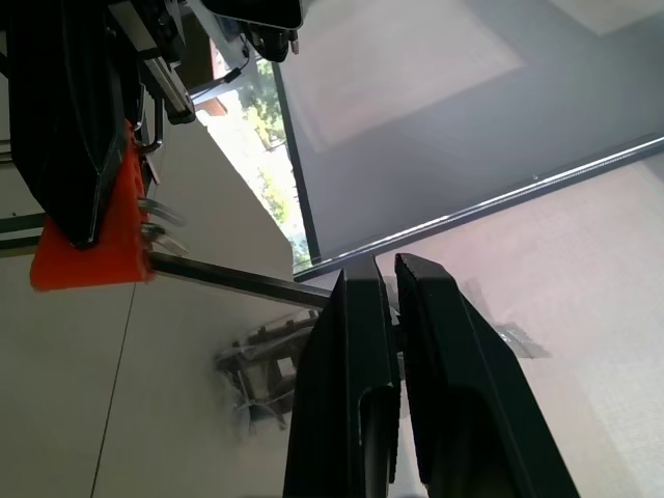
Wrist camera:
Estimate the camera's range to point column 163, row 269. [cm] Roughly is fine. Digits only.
11
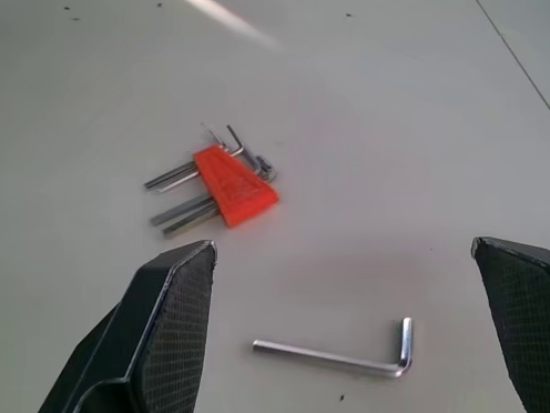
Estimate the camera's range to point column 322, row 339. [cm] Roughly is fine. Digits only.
18
